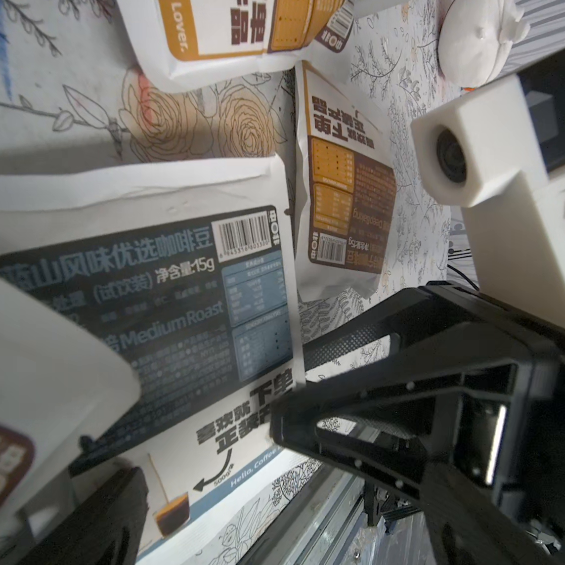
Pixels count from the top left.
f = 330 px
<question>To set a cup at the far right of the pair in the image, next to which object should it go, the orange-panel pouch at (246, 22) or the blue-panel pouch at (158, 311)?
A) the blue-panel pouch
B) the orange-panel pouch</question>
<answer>B</answer>
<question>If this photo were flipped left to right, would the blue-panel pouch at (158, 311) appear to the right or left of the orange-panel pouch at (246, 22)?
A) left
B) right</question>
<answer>B</answer>
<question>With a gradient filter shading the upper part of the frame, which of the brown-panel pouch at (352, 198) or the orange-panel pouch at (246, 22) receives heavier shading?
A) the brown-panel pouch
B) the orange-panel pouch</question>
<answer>B</answer>
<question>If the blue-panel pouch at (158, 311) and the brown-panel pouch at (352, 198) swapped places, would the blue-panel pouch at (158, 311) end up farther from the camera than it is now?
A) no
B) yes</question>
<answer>B</answer>
